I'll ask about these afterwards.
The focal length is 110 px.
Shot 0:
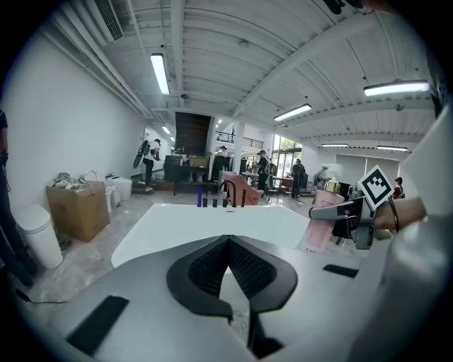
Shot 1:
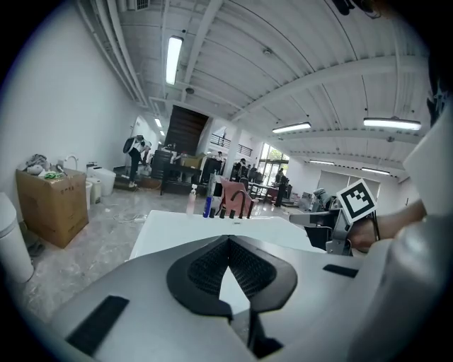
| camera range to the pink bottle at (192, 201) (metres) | 0.80 |
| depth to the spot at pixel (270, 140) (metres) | 4.20 |
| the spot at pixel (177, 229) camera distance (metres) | 0.67 |
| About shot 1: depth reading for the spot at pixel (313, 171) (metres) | 5.02 |
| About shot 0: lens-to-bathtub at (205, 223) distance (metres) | 0.95 |
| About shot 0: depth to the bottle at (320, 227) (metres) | 0.19 |
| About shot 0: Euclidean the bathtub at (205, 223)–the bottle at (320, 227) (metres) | 0.92 |
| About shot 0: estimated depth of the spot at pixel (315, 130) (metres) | 3.36 |
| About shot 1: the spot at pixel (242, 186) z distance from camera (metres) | 1.69 |
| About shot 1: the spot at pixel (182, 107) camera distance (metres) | 2.96 |
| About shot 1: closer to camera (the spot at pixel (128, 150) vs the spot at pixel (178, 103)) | spot at pixel (128, 150) |
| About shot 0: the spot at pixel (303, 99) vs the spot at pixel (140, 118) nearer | spot at pixel (303, 99) |
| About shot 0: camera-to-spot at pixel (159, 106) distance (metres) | 2.76 |
